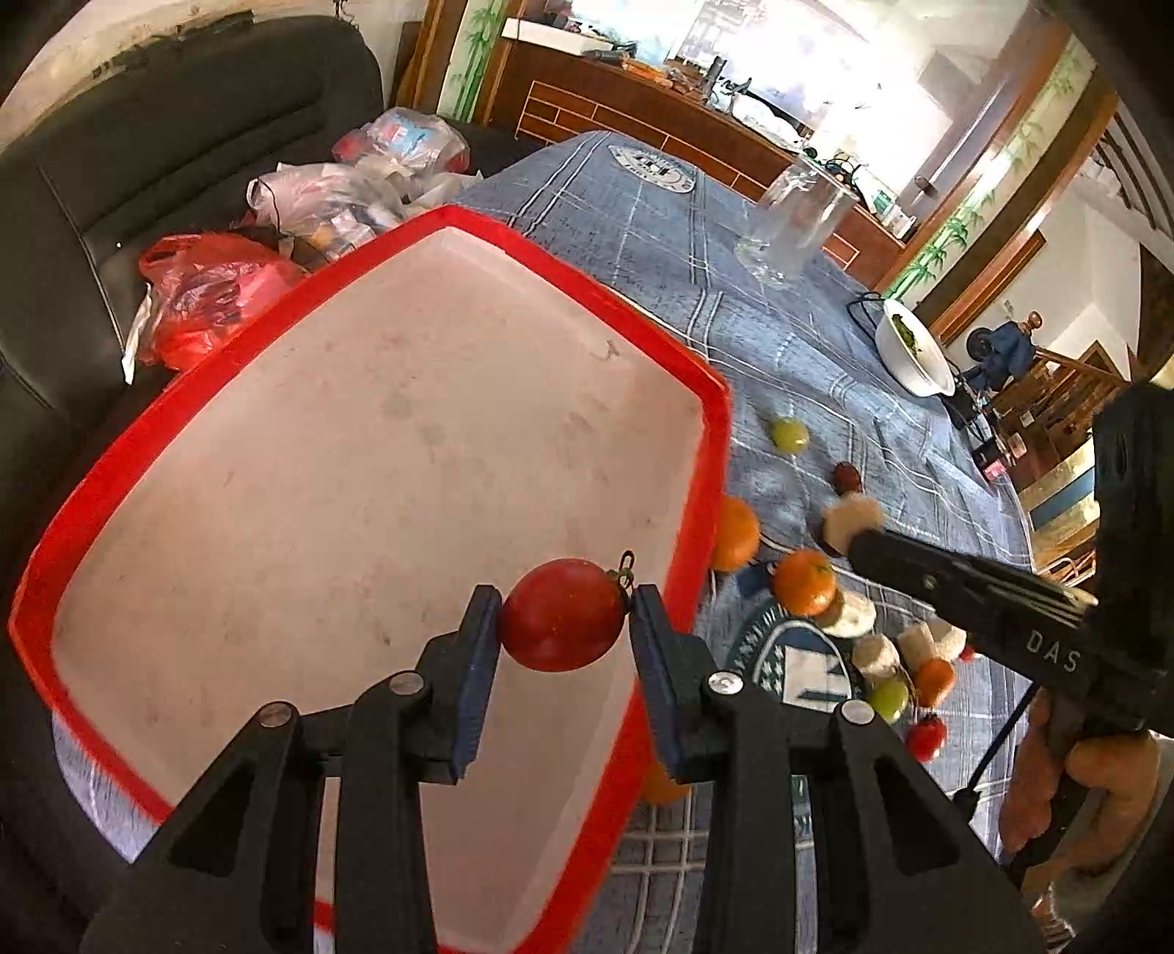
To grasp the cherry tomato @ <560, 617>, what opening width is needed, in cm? 3.2 cm
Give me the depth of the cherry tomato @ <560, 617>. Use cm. 10.6 cm
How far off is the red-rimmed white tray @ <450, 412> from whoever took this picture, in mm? 191 mm
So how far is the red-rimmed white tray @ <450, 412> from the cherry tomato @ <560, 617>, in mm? 117 mm
